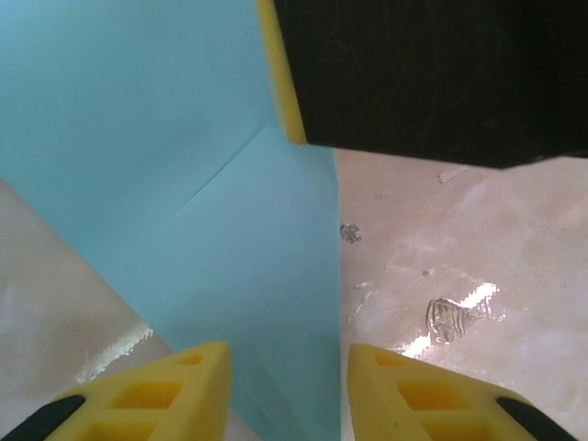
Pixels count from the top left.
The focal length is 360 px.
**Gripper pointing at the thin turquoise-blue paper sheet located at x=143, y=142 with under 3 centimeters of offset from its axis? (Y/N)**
N

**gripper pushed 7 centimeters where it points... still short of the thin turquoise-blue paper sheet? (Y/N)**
N

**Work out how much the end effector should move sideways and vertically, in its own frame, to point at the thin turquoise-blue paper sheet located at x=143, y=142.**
4.7 centimeters to the left / 4.5 centimeters up

